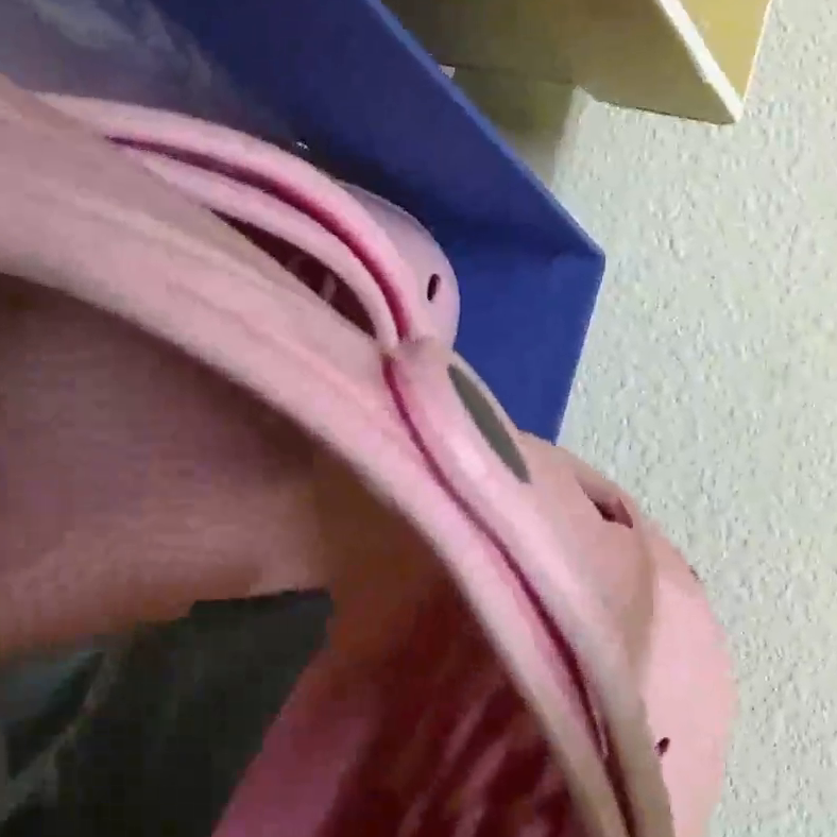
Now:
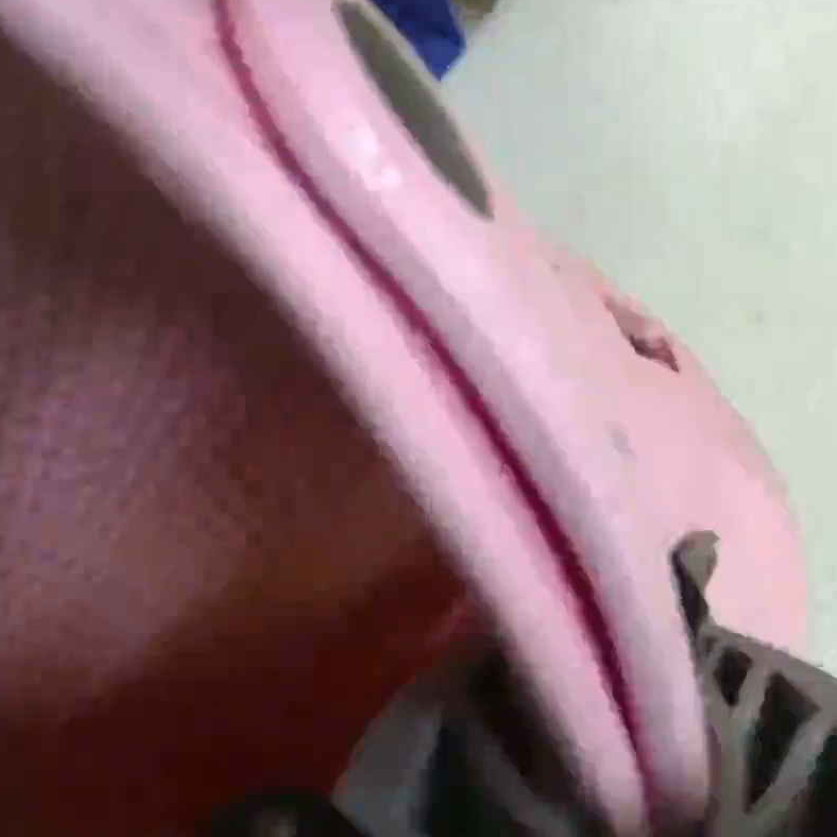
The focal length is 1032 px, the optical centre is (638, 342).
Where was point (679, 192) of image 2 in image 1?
out of view
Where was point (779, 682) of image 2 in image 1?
on the gripper
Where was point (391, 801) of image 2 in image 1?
on the gripper
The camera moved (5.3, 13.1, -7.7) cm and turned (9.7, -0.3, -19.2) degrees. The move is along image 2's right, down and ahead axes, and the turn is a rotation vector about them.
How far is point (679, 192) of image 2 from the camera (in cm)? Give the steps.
In image 1: out of view, so can't triangulate
Estimated depth ≈ 39.4 cm
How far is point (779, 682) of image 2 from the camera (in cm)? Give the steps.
In image 1: it moves with the camera, so can't triangulate
Estimated depth ≈ 10.4 cm
